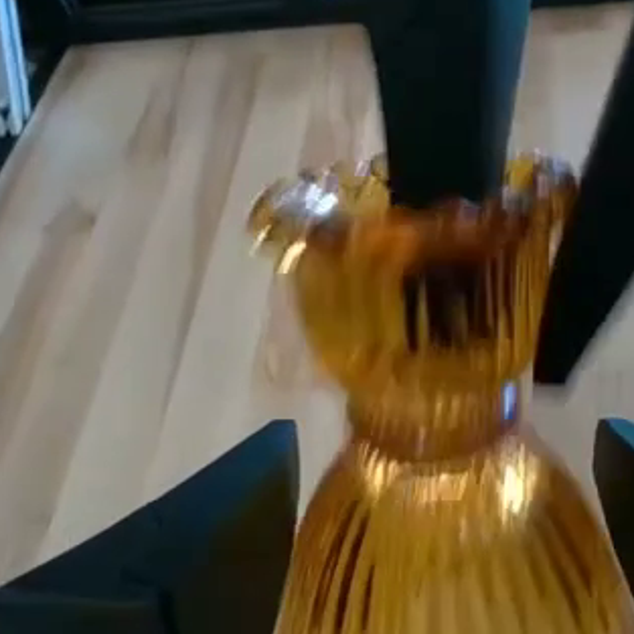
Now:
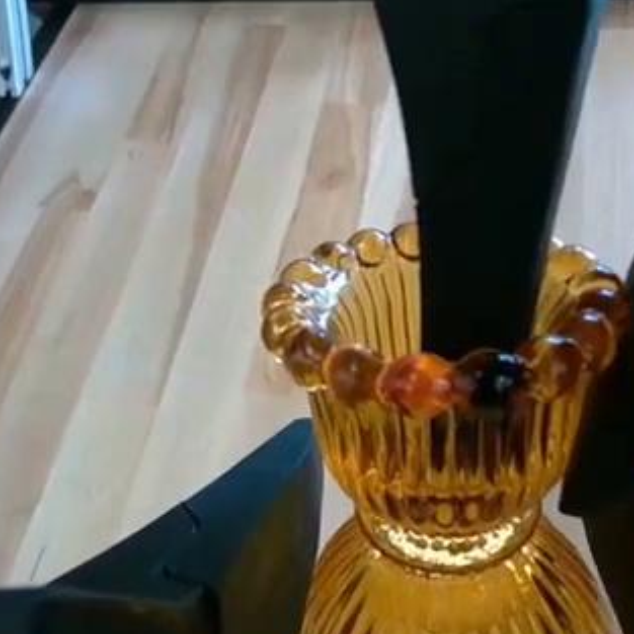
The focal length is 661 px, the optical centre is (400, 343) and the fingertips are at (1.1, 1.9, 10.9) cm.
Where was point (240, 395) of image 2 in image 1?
[245, 393]
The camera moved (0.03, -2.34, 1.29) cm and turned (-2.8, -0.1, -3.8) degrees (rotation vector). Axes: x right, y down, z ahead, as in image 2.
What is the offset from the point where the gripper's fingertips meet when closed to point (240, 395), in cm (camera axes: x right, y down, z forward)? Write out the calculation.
In image 1: (245, 393)
Lens distortion: small
Corrected for the turn = (245, 393) rotated by (2.8, 0.1, 3.8) degrees = (245, 350)
Disparity in y = 350 - 395 = -45 px
Pixels from centre = 350 - 343 = 7 px
Depth = (focal length × move down - pixels from centre × move ahead) / disparity = (661 × (-2.34) - 7 × 1.29) / (-45) = (-1546.74 - 9.03) / (-45) = -1555.77 / (-45) = 34.6 cm
Right of the camera = (x - centre x) × depth / focal length = (240 - 400) × 34.6 / 661 = -8.4 cm
Down from the camera = (y - centre y) × depth / focal length = (395 - 343) × 34.6 / 661 = 2.7 cm
From the fingertips = (right, down, depth) - fingertips = (-8.4, 2.7, 34.6) - (1.1, 1.9, 10.9) = (-9.5, 0.8, 23.7) cm
Between the fingers? no
